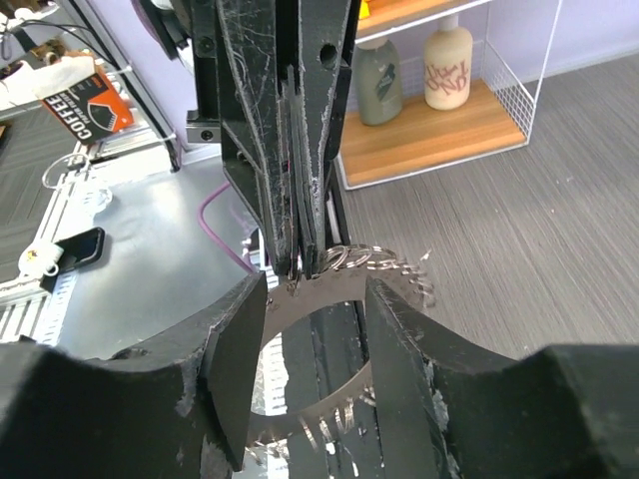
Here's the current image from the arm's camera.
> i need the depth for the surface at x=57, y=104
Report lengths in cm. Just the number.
83.6
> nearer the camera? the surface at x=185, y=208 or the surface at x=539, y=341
surface at x=539, y=341
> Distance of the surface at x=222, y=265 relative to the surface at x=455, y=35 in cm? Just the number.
51.3
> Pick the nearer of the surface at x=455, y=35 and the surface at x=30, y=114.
surface at x=455, y=35
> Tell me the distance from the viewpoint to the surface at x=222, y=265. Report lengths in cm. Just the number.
61.3
